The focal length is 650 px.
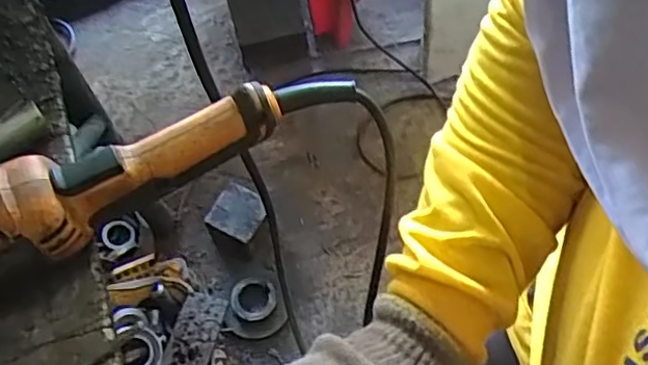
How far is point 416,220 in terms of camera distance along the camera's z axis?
36.3 cm

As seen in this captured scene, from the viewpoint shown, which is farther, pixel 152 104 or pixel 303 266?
pixel 152 104

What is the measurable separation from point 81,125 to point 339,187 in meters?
0.630

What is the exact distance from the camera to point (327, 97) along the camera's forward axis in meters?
0.393

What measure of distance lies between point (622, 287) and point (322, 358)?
14.5cm

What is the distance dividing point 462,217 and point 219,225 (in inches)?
35.56

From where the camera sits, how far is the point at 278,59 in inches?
56.47

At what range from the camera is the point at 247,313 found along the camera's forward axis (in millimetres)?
1199

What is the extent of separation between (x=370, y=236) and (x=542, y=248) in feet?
3.147

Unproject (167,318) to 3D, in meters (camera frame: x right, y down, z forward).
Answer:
(-0.265, 0.230, 1.105)

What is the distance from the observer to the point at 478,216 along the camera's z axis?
1.118ft

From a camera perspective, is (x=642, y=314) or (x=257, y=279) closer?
(x=642, y=314)

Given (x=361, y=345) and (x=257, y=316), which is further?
(x=257, y=316)

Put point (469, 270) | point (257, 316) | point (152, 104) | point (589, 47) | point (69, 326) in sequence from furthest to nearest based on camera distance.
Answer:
1. point (152, 104)
2. point (257, 316)
3. point (69, 326)
4. point (469, 270)
5. point (589, 47)

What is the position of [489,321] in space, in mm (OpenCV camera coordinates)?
(88, 74, 344)

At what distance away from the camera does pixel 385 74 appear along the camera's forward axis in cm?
145.4

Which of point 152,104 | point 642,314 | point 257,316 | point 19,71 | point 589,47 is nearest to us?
point 589,47

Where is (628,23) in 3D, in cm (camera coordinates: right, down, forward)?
(10.0, -5.2, 21.3)

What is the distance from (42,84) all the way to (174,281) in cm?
70.9

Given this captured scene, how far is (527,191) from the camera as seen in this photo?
1.143 feet

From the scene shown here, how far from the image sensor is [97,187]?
35.9 centimetres

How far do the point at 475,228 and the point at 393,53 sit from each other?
1179 mm

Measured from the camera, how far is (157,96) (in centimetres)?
141.6
